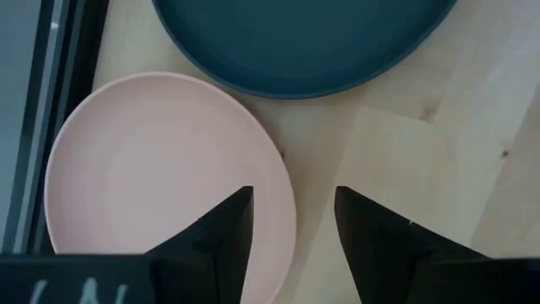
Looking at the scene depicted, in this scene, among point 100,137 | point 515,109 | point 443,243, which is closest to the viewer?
point 443,243

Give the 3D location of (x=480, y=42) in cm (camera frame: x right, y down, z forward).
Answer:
(12.5, -6.7, 16.2)

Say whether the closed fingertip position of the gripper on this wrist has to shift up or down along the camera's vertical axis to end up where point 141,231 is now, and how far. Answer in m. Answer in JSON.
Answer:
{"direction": "down", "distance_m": 0.044}

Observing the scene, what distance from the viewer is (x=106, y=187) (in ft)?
0.738

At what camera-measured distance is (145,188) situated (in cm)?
21.8

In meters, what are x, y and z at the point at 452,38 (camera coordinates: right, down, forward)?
(0.110, -0.071, 0.165)

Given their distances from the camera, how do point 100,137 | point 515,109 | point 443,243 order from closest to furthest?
1. point 443,243
2. point 515,109
3. point 100,137

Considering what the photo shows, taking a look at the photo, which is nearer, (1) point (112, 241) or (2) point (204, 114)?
(2) point (204, 114)

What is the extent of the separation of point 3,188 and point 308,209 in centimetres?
27.1

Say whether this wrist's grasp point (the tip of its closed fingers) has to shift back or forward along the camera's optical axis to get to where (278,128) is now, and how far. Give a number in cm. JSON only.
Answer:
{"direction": "forward", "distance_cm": 8.3}

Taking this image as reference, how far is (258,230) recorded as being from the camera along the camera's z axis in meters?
0.201

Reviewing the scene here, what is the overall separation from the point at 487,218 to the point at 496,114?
6.5 cm

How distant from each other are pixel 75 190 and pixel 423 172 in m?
0.266

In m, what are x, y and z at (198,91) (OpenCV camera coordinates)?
(-0.054, -0.046, 0.199)

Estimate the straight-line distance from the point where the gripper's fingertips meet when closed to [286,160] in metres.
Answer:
0.085

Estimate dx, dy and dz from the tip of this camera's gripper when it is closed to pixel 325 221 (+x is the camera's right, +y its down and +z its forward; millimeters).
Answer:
(27, 28, 81)

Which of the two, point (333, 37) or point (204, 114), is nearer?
point (333, 37)

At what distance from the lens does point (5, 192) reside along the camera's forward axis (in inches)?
9.54

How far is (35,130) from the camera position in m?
0.230

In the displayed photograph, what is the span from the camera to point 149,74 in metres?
0.192

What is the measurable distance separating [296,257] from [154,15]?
208 mm

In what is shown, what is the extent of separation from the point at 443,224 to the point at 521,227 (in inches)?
1.71

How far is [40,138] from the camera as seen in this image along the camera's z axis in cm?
22.5

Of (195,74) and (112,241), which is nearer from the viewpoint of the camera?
(195,74)

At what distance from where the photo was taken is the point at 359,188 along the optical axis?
18.4 cm

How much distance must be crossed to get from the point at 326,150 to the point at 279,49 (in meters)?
0.075

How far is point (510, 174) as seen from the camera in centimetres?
16.5
